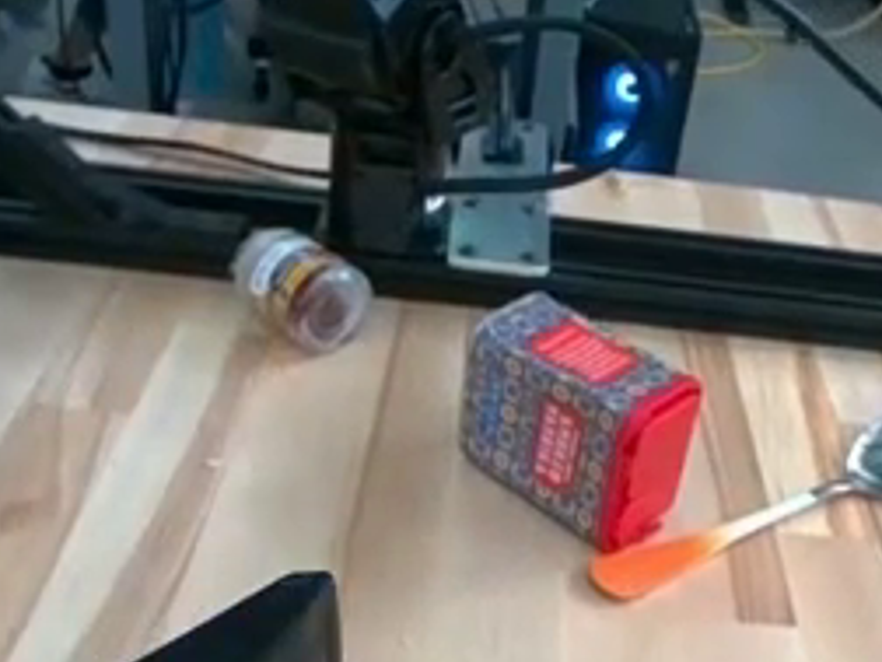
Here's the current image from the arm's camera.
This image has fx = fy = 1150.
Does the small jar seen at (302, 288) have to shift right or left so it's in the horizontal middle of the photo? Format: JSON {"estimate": "right"}
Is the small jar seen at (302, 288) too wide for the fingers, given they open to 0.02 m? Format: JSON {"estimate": true}
